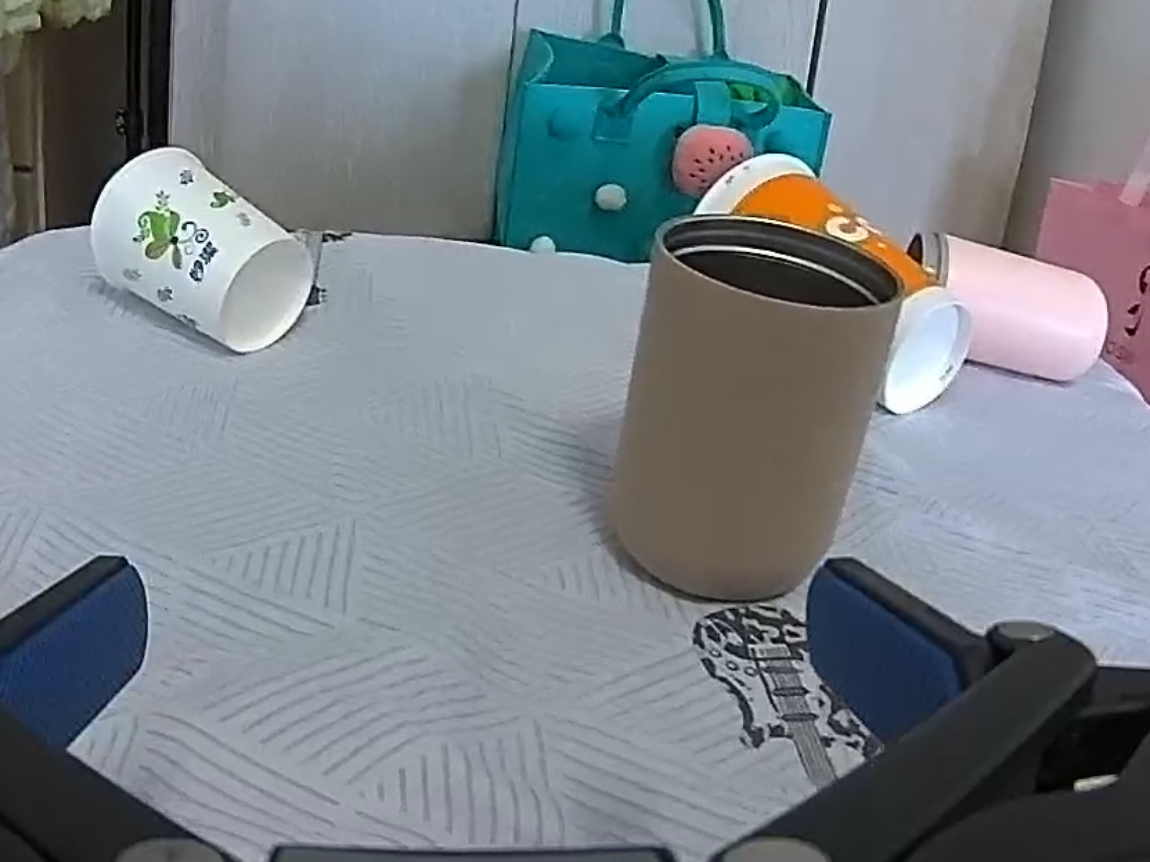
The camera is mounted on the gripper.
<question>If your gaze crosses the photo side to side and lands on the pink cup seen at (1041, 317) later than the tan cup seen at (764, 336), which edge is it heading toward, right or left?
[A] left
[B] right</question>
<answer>B</answer>
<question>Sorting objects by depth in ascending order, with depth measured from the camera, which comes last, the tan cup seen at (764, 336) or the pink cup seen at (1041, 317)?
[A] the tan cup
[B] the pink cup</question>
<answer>B</answer>
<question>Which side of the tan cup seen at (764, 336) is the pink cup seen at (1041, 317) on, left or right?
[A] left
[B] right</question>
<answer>B</answer>
